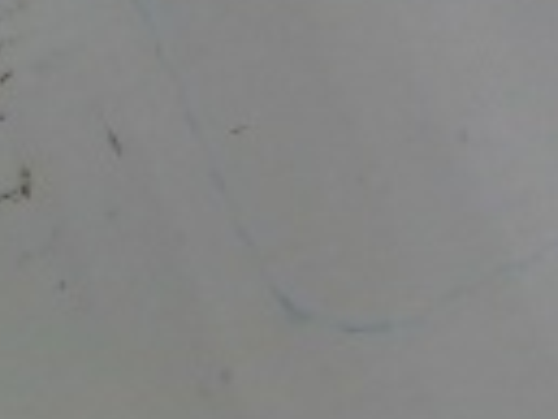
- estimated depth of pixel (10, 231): 27.7 centimeters
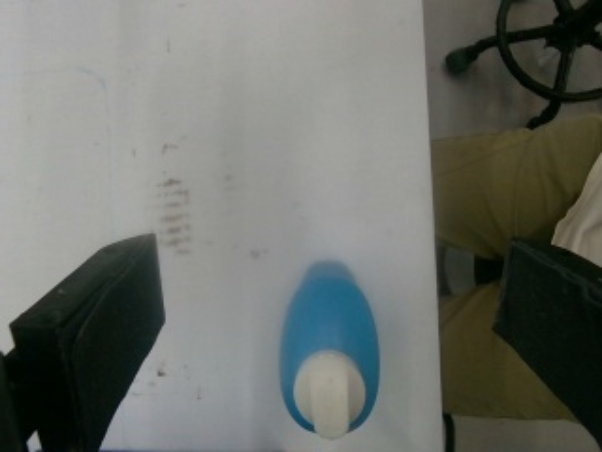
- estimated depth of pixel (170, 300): 38.1 centimeters
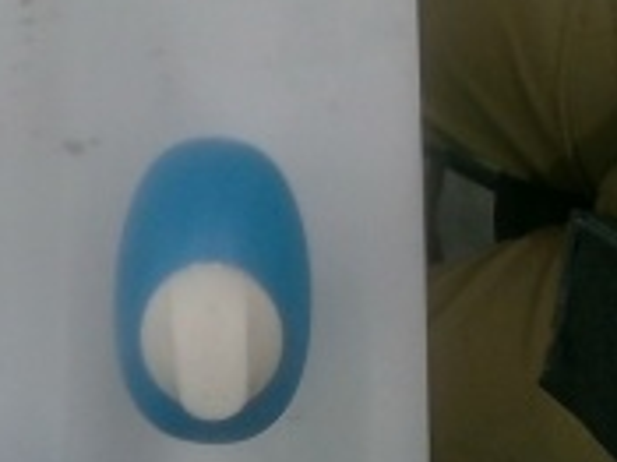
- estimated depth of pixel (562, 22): 50.1 centimeters
